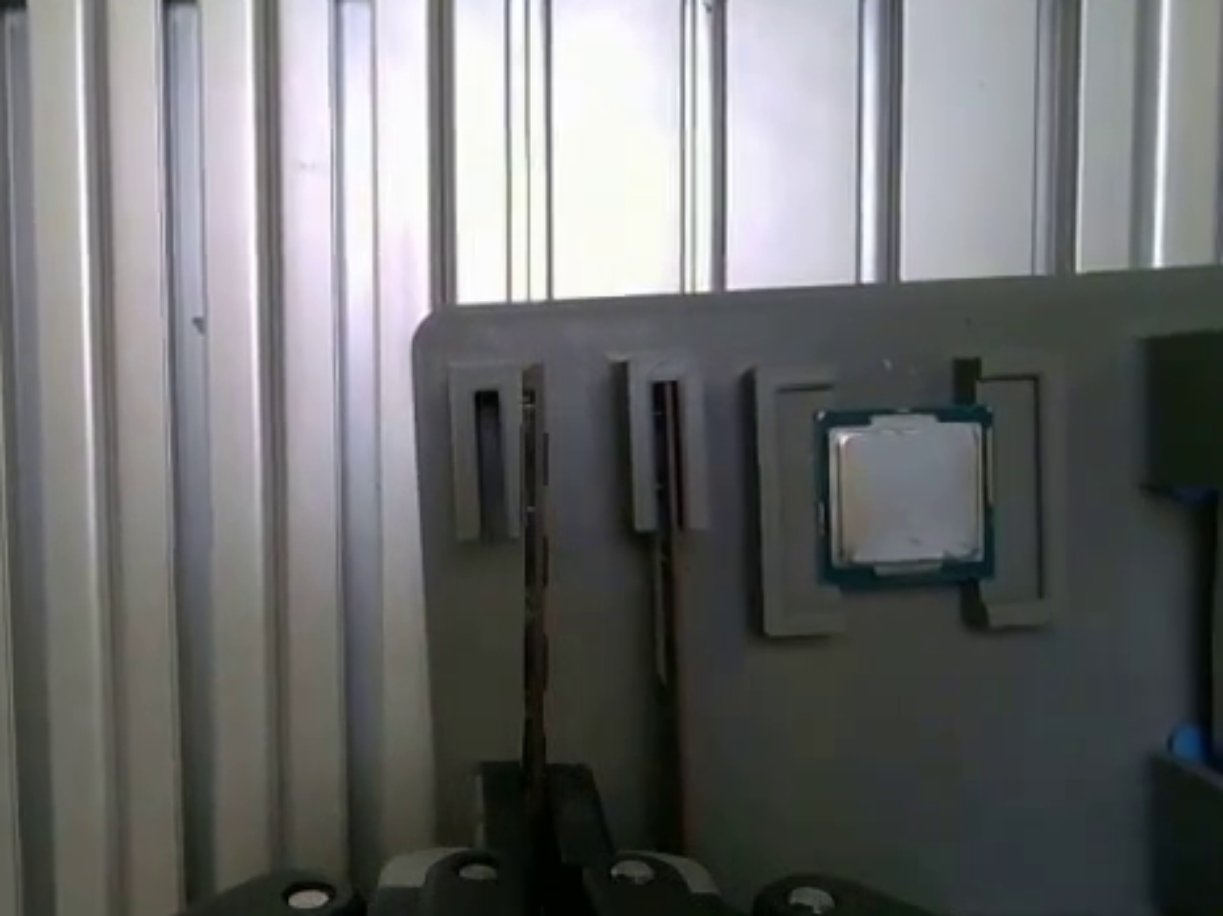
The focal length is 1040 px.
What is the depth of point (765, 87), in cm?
22.8
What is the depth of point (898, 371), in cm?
22.1
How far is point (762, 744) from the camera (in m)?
0.23
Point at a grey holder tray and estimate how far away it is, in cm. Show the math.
Position in the image: (943, 746)
Edges: (431, 660), (1205, 660)
Span in the image = 1205 − 431 = 774 px
Real span ≈ 17.0 cm
Depth = focal length × real span / span in the image = 1040 × 17.0 / 774 = 22.8 cm
